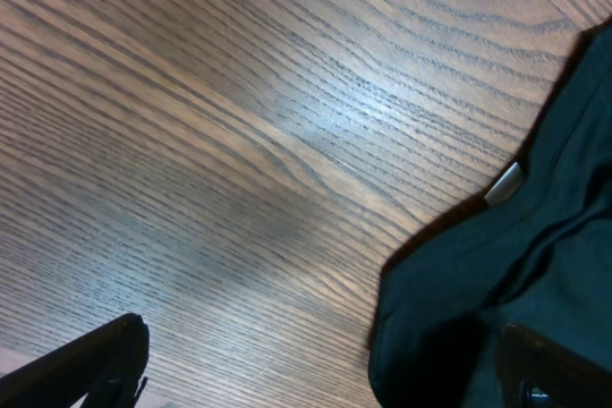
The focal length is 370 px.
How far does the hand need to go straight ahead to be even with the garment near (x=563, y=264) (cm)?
Approx. 11.5cm
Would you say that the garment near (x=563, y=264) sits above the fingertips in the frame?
Yes
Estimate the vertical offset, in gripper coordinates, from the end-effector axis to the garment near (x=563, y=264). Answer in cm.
Down 5.9cm
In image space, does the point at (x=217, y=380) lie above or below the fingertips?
Below
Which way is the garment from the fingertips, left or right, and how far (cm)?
Right 14.7cm
